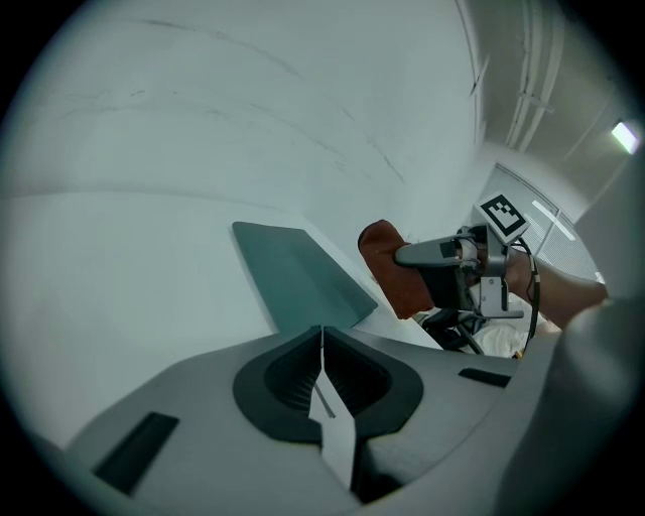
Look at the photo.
Between the spot at pixel column 230, row 254 and the spot at pixel column 458, row 201, the greater distance from the camera belongs to the spot at pixel column 458, row 201.
Between the spot at pixel column 405, row 203 and the spot at pixel column 403, row 174, the one that comes first in depth is the spot at pixel column 403, row 174.
The camera is separated from the spot at pixel column 414, row 132 by 51.6 cm.
